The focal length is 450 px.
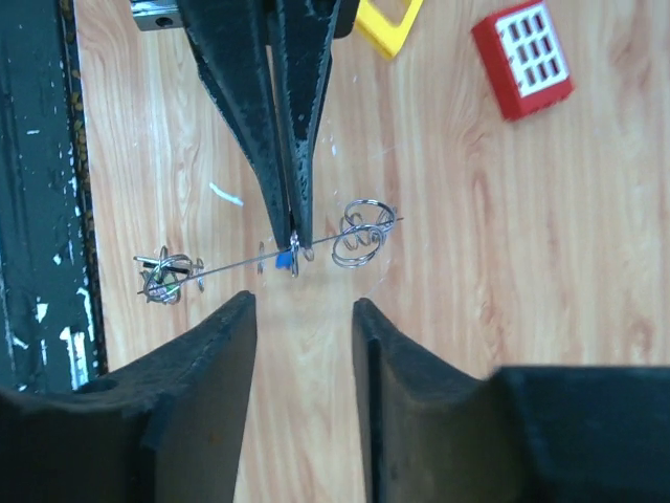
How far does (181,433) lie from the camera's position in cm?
7.4

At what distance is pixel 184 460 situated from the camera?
0.075 metres

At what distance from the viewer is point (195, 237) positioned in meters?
0.389

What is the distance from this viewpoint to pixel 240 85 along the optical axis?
11.9 cm

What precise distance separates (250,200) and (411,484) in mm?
355

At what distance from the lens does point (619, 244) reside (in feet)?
1.637

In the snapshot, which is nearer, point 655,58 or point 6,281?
point 6,281

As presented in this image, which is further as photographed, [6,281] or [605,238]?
[605,238]

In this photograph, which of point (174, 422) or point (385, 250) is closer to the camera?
point (174, 422)

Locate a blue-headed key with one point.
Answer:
[283, 259]

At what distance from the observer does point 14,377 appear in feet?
1.163

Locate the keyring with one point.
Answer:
(200, 275)

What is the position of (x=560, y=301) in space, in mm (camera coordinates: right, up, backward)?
(239, -53, -483)

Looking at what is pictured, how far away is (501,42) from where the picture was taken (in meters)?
0.419

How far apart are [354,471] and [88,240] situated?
12.72 inches

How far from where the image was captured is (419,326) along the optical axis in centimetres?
44.4

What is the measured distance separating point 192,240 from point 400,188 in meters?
0.200

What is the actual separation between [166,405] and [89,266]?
13.99 inches

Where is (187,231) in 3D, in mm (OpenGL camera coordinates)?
(-128, 18, -387)
